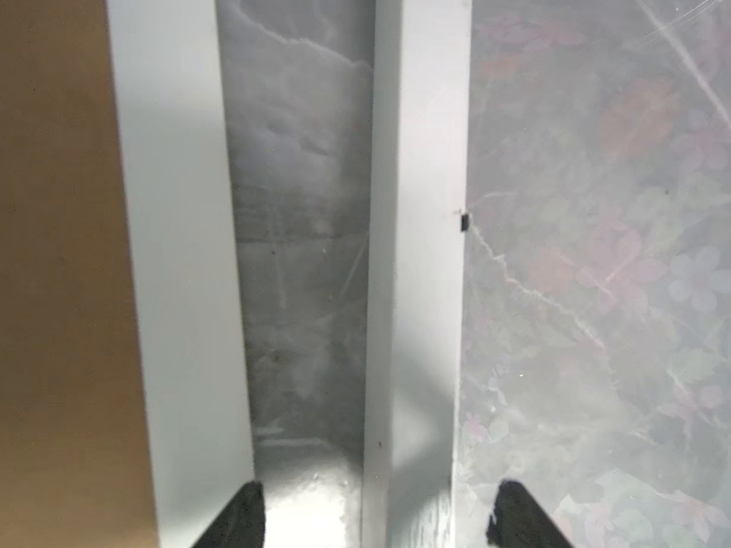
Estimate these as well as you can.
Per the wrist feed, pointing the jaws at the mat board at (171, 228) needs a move up.
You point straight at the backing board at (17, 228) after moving 3.4 inches to the left and 2.2 inches up.
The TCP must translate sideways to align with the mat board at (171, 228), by 2.2 inches to the left.
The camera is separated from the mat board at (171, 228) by 4.1 inches.
